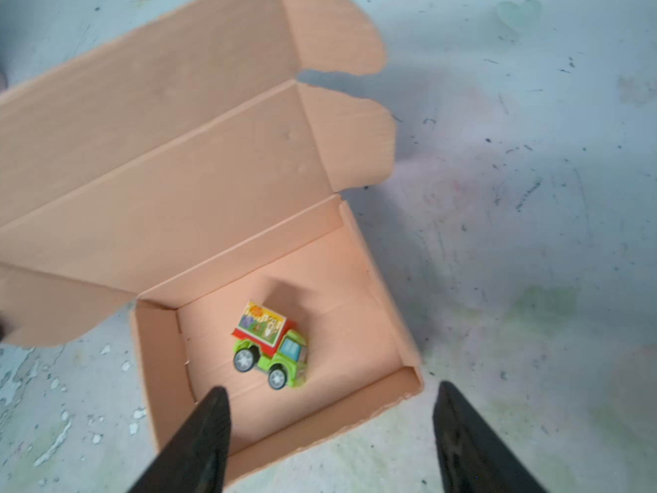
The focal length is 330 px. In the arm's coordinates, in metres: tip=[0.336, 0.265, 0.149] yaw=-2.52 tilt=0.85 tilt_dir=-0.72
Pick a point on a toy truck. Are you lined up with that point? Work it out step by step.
Toy truck: pixel (270, 343)
Where the gripper would land, going straight down: (374, 368)
Gap right in the picture ~ -0.061 m
Gap up in the picture ~ 0.014 m
Picture right, in the arm's axes = (cos(yaw), sin(yaw)) = (cos(-2.52), sin(-2.52)) = (-0.813, -0.582)
Picture up, in the arm's axes = (-sin(yaw), cos(yaw)) = (0.582, -0.813)
Move = gap right * picture right + gap up * picture up = -0.061 * (-0.813, -0.582) + 0.014 * (0.582, -0.813) = (0.058, 0.024) m
New position = tip + move = (0.336, 0.265) + (0.058, 0.024) = (0.394, 0.289) m
Distance to move = sqrt(0.058**2 + 0.024**2) = 0.063 m
Lined up (within 0.02 m)? 0.063 >= 0.02, so no
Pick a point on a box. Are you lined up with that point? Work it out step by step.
Box: pixel (148, 176)
Where the gripper would land, going straight down: (374, 368)
Gap right in the picture ~ -0.071 m
Gap up in the picture ~ 0.072 m
Picture right, in the arm's axes = (cos(yaw), sin(yaw)) = (cos(-2.52), sin(-2.52)) = (-0.813, -0.582)
Picture up, in the arm's axes = (-sin(yaw), cos(yaw)) = (0.582, -0.813)
Move = gap right * picture right + gap up * picture up = -0.071 * (-0.813, -0.582) + 0.072 * (0.582, -0.813) = (0.100, -0.017) m
New position = tip + move = (0.336, 0.265) + (0.100, -0.017) = (0.436, 0.248) m
Distance to move = sqrt(0.100**2 + (-0.017)**2) = 0.101 m
Lined up (within 0.02 m)? 0.101 >= 0.02, so no
